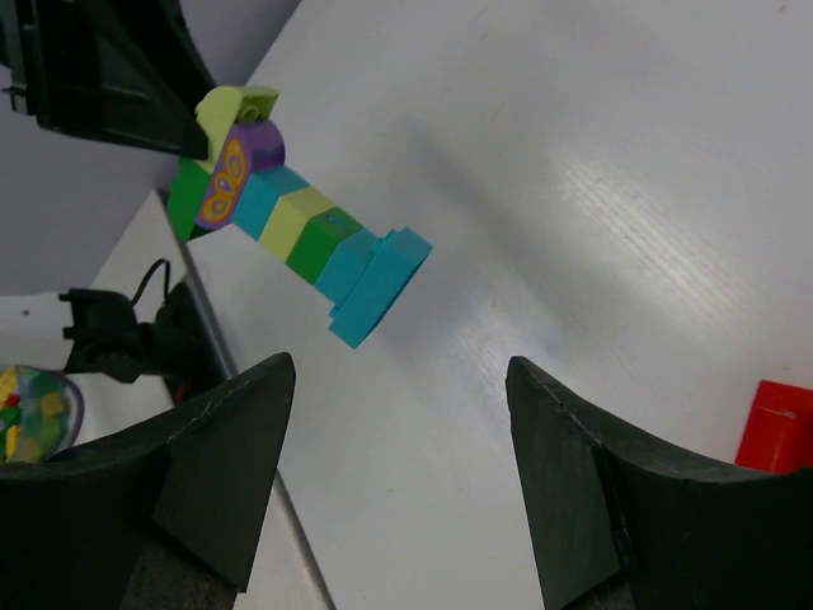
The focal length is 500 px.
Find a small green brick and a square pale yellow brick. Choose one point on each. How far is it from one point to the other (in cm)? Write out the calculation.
Small green brick: pixel (325, 229), depth ≈ 25.4 cm
Square pale yellow brick: pixel (295, 209), depth ≈ 25.3 cm
Gap in the image plane ≈ 1.8 cm
Depth gap = 25.4 − 25.3 = 0.1 cm
Distance = √(gap in the image plane² + depth gap²) = √(1.8² + 0.1²) = 1.8 cm
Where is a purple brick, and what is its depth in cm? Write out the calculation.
Pixel: (255, 146)
Opposite edges: (226, 224), (266, 121)
Span in pixels = √((266 − 226)² + (224 − 121)²) = 110 px
Actual span ≈ 5.8 cm
Depth = focal length × actual span ÷ span in pixels = 500 × 5.8 ÷ 110 = 26.4 cm
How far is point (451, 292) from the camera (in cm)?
41.6
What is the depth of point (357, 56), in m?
0.54
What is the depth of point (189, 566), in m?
0.08
